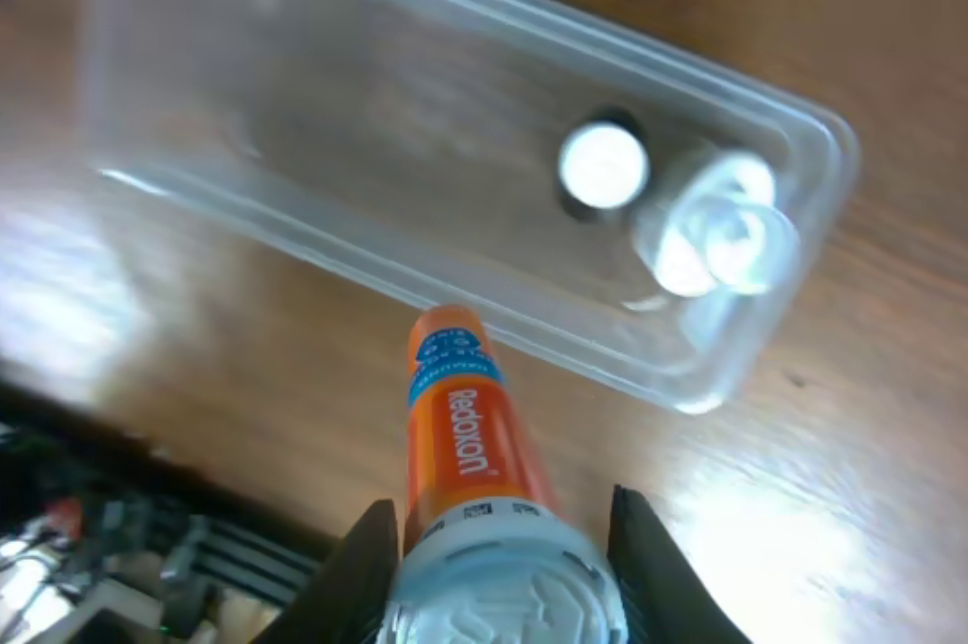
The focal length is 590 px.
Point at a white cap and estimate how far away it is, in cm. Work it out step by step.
Location: (506, 581)
Opposite edges: (400, 571), (609, 571)
Size in the image = 609 − 400 = 209 px
Actual size ≈ 2.8 cm
Depth = focal length × actual size ÷ size in the image = 590 × 2.8 ÷ 209 = 7.9 cm
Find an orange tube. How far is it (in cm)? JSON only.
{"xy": [474, 461], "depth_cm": 9.7}
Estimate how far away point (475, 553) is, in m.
0.076
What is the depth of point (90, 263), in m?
0.401
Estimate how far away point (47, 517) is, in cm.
43.6
